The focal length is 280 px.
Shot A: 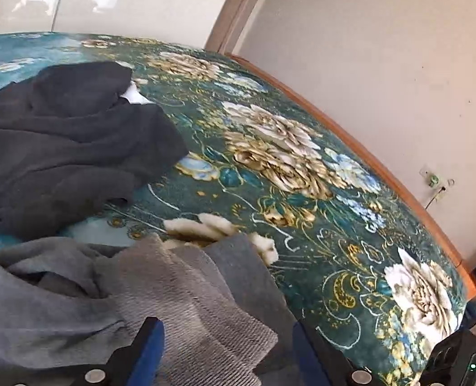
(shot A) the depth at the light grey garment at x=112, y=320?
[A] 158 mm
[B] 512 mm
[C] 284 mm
[A] 158 mm
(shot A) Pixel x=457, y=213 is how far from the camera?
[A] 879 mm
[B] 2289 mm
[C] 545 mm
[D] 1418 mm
[D] 1418 mm
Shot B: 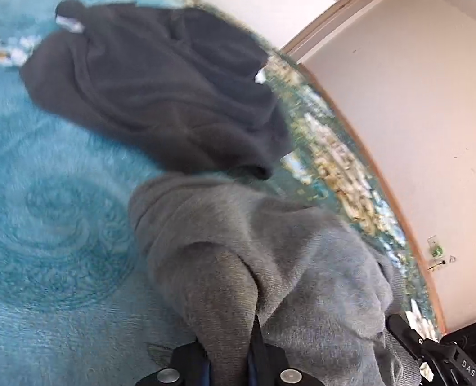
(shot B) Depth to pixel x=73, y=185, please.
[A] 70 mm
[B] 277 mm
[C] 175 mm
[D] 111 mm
[C] 175 mm
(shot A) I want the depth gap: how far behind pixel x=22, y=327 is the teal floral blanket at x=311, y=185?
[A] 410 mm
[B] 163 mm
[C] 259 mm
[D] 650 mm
[A] 410 mm
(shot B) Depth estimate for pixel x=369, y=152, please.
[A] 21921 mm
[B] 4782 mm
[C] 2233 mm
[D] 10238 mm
[C] 2233 mm
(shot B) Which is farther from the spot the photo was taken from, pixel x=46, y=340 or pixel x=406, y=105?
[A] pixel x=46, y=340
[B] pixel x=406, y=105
[B] pixel x=406, y=105
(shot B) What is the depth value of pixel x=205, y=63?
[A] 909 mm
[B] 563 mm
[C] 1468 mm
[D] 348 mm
[D] 348 mm
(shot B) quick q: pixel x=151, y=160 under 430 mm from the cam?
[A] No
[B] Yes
[B] Yes
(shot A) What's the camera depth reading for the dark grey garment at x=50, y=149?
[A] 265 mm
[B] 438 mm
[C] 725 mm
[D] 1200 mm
[A] 265 mm
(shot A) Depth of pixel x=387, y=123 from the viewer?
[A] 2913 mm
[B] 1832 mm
[B] 1832 mm
